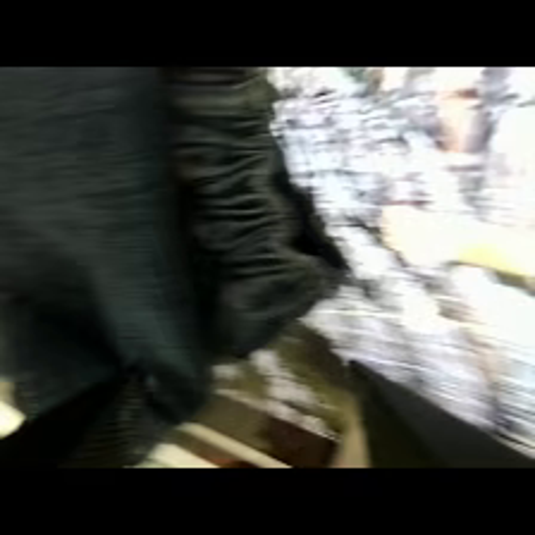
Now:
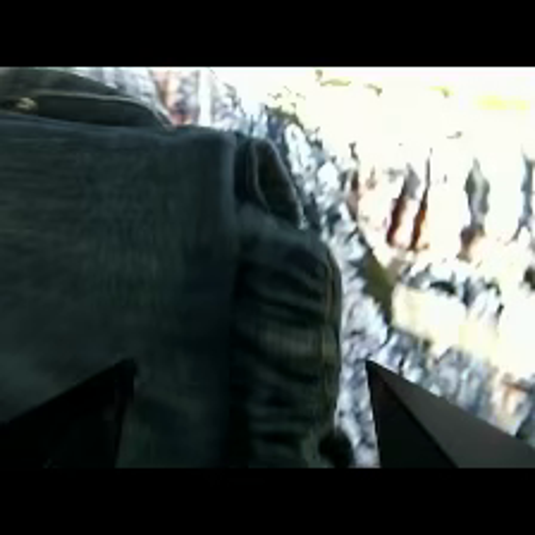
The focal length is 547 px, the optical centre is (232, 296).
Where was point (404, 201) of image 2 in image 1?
out of view
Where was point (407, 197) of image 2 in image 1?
out of view
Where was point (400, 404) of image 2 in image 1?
on the gripper
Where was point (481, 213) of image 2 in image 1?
out of view
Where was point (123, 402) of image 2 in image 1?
on the gripper
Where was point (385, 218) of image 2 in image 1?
out of view
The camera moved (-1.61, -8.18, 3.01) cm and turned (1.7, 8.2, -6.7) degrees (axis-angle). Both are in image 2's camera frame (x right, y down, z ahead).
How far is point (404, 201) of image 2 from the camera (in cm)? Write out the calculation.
Same point in image 1: out of view, so can't triangulate
Depth ≈ 20.3 cm
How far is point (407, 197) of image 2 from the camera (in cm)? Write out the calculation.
Same point in image 1: out of view, so can't triangulate
Depth ≈ 20.1 cm
